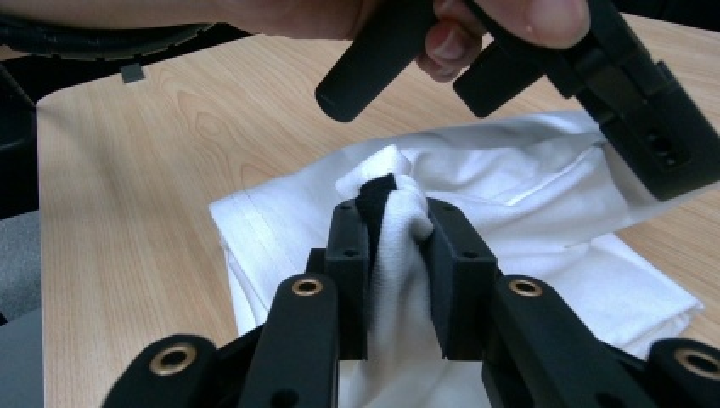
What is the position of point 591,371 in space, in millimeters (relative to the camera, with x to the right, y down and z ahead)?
(30, 21, 47)

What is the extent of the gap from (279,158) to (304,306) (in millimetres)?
213

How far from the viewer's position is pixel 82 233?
22.2 centimetres

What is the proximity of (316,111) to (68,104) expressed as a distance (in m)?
0.25

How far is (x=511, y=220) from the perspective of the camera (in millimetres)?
144

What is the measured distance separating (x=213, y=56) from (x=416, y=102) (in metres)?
0.25

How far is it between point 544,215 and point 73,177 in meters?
0.31

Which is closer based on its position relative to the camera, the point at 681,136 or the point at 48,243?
the point at 681,136

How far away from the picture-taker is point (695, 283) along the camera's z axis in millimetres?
170

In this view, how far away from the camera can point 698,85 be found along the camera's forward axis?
0.986 feet

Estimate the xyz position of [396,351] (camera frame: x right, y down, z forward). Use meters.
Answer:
(0.008, 0.033, 0.083)

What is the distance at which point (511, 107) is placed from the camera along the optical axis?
0.29 metres

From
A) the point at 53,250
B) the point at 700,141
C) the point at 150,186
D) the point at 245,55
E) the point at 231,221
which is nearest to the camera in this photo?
the point at 700,141

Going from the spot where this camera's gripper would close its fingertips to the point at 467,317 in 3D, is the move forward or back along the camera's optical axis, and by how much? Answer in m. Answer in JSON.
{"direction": "back", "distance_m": 0.040}

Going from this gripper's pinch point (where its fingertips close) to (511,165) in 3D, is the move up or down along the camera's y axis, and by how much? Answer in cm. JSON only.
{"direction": "up", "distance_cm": 2.4}

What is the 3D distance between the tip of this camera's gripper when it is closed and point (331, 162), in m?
0.09

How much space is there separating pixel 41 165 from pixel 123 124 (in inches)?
2.61

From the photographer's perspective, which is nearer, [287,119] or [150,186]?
[150,186]

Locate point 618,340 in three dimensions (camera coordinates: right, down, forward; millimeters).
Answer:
(101, 53, 142)

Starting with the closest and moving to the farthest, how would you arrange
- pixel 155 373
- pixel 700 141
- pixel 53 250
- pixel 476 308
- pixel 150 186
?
1. pixel 155 373
2. pixel 476 308
3. pixel 700 141
4. pixel 53 250
5. pixel 150 186

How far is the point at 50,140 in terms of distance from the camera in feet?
1.01

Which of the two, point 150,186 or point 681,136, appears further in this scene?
point 150,186

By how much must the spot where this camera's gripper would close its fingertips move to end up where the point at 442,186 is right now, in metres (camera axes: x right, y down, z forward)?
(0.029, -0.015, 0.058)

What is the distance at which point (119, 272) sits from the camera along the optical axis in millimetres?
197

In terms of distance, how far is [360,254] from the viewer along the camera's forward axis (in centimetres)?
7.4

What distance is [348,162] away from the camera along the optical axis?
0.644 feet

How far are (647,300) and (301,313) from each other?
0.17 metres
